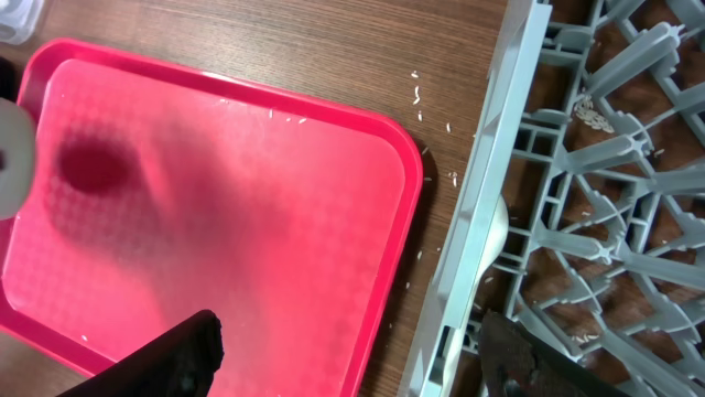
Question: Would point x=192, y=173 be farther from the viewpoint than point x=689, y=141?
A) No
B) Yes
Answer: B

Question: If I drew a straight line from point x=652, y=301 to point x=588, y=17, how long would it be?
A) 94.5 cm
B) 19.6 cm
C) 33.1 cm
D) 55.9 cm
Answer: B

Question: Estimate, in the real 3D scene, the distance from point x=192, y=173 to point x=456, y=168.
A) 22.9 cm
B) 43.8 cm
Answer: A

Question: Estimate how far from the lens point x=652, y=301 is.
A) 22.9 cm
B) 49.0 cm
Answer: A

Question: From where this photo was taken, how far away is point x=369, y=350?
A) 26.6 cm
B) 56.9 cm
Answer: A

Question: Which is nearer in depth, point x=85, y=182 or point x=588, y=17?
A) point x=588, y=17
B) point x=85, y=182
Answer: A

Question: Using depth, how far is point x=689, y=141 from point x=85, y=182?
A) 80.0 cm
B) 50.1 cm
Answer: B

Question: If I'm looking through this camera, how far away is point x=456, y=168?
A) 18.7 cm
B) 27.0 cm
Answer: B

